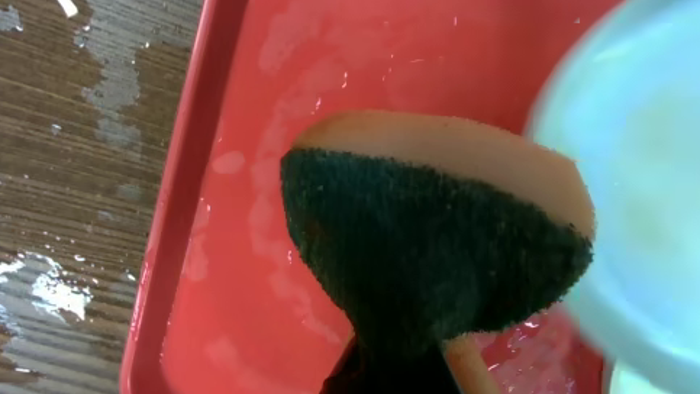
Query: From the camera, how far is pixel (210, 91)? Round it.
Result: Maybe 19 centimeters.
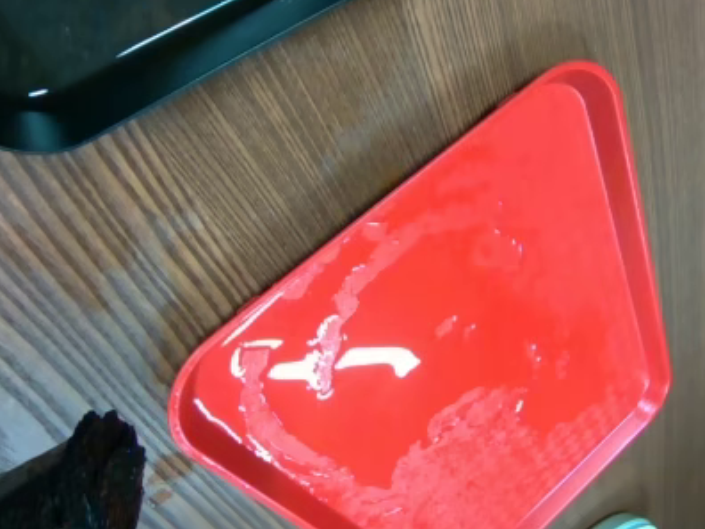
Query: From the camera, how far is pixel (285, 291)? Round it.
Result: Maybe 29 centimeters.
